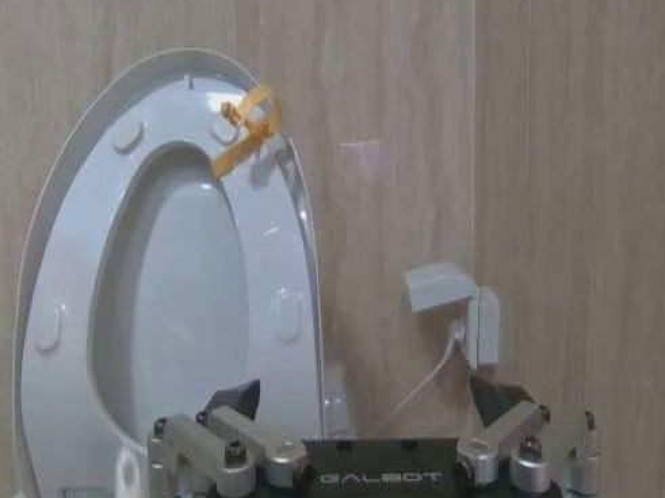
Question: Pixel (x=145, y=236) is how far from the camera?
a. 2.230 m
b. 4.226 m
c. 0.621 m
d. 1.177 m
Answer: c. 0.621 m

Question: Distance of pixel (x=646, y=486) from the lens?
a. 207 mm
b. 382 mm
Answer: b. 382 mm

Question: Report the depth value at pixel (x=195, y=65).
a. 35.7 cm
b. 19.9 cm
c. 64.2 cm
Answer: c. 64.2 cm

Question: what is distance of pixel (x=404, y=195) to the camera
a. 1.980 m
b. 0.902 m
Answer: b. 0.902 m

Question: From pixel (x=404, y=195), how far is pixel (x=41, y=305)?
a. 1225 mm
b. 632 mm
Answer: b. 632 mm

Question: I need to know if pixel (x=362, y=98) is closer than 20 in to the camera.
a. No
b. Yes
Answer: a. No

